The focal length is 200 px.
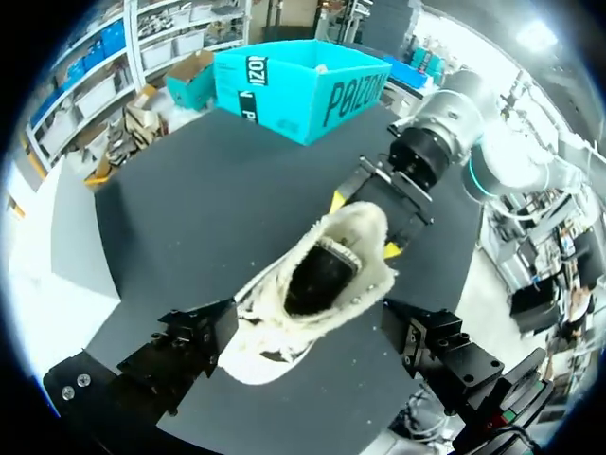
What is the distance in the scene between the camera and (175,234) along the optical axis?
0.778 ft

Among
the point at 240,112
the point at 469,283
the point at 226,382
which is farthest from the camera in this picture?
the point at 469,283

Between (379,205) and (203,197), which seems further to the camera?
(379,205)

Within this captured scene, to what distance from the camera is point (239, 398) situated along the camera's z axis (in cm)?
16.4

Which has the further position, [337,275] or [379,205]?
[379,205]

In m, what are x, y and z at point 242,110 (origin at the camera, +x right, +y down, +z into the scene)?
(-0.143, -0.266, 0.360)

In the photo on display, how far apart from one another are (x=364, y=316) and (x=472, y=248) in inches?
12.85

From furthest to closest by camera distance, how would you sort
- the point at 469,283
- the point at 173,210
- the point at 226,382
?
the point at 469,283 > the point at 173,210 > the point at 226,382

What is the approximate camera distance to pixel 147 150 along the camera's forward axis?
0.291m

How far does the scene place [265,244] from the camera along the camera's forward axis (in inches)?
10.18

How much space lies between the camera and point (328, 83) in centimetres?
26.4

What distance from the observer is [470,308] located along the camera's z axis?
109.3 cm

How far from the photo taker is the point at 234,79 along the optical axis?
299 mm

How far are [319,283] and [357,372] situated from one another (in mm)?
141

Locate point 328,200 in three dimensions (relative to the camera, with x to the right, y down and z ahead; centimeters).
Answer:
(3.0, -5.1, 30.9)

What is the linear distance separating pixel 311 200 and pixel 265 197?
7.0 cm

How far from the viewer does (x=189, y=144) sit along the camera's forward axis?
1.030ft

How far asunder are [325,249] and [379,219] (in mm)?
98

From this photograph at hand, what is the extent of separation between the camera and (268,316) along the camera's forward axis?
14.7 cm

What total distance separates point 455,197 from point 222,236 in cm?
52.3

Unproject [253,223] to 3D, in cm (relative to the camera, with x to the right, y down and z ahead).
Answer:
(-7.6, -1.3, 26.8)

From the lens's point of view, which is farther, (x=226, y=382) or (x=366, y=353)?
(x=366, y=353)

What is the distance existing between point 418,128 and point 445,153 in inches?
1.71
